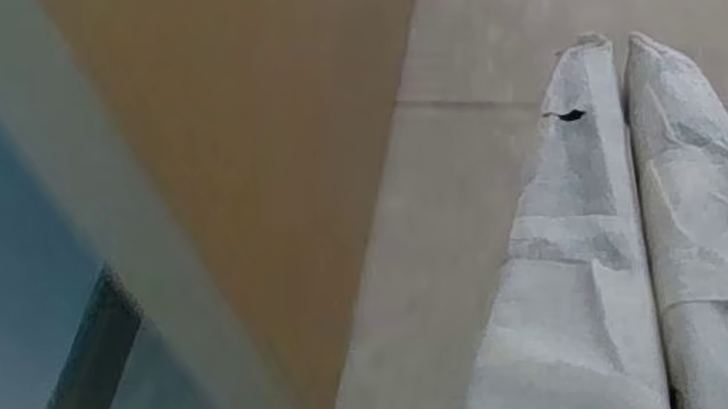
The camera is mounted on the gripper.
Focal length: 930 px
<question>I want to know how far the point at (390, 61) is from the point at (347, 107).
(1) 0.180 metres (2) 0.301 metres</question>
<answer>1</answer>
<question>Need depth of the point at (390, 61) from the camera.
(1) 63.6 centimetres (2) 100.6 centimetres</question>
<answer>2</answer>
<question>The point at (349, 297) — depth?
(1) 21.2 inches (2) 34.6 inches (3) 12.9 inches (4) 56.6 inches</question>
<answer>2</answer>
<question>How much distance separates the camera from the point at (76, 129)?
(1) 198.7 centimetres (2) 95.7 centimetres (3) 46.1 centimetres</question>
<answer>3</answer>
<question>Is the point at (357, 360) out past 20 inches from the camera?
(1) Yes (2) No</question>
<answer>1</answer>
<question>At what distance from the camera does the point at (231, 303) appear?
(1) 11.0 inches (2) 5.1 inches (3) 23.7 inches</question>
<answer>3</answer>
